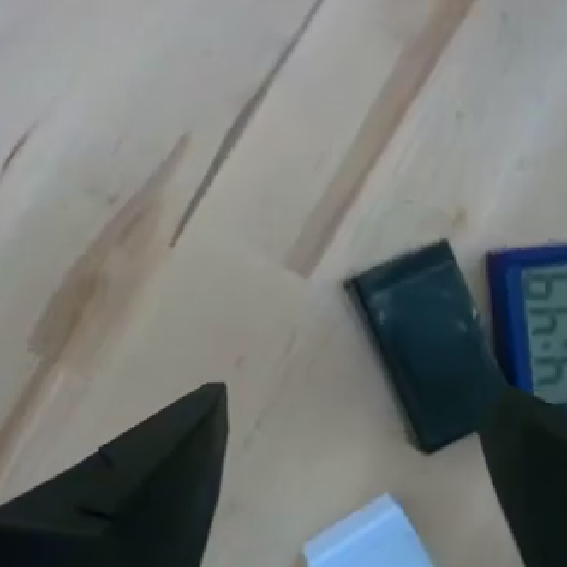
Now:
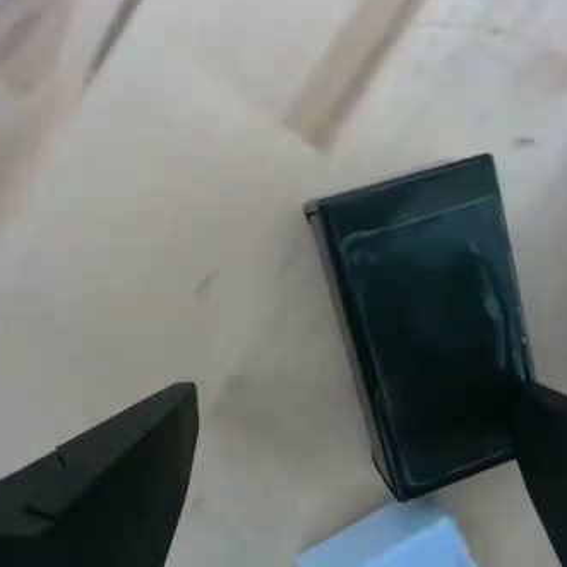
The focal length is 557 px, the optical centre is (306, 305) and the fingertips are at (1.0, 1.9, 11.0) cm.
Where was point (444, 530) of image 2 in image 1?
[395, 512]
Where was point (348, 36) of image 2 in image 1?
[319, 210]
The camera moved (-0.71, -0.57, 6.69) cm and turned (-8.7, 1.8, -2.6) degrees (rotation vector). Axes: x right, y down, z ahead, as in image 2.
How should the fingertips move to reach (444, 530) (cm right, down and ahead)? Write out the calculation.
Same point in image 1: (395, 512)
Lens distortion: small
Corrected for the turn = (395, 512) rotated by (8.7, -1.8, 2.6) degrees = (367, 423)
Parallax in y = 423 - 530 = -107 px
Pixels from centre = 423 - 305 = 118 px
Depth = (focal length * move down - pixels from centre * move ahead) / parallax = (557 * (-0.57) - 118 * 6.69) / (-107) = (-317.49 - 789.42) / (-107) = -1106.91 / (-107) = 10.3 cm
Right of the camera = (x - centre x) * depth / focal length = (444 - 306) * 10.3 / 557 = 2.6 cm
Down from the camera = (y - centre y) * depth / focal length = (530 - 305) * 10.3 / 557 = 4.2 cm
From the fingertips = (right, down, depth) - fingertips = (2.6, 4.2, 10.3) - (1.0, 1.9, 11.0) = (1.6, 2.3, -0.7) cm
Would closing now pinch that exact spot? no
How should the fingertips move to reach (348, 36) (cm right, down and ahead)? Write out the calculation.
Same point in image 1: (319, 210)
Lens distortion: small
Corrected for the turn = (319, 210) rotated by (8.7, -1.8, 2.6) degrees = (308, 120)
Parallax in y = 120 - 36 = 84 px
Pixels from centre = 120 - 305 = -185 px
Depth = (focal length * move down - pixels from centre * move ahead) / parallax = (557 * (-0.57) - (-185) * 6.69) / 84 = (-317.49 - (-1237.65)) / 84 = 920.16 / 84 = 11.0 cm
Right of the camera = (x - centre x) * depth / focal length = (348 - 306) * 11.0 / 557 = 0.8 cm
Down from the camera = (y - centre y) * depth / focal length = (36 - 305) * 11.0 / 557 = -5.3 cm
From the fingertips = (right, down, depth) - fingertips = (0.8, -5.3, 11.0) - (1.0, 1.9, 11.0) = (-0.2, -7.2, 0.0) cm
Would closing now pinch that exact spot? no
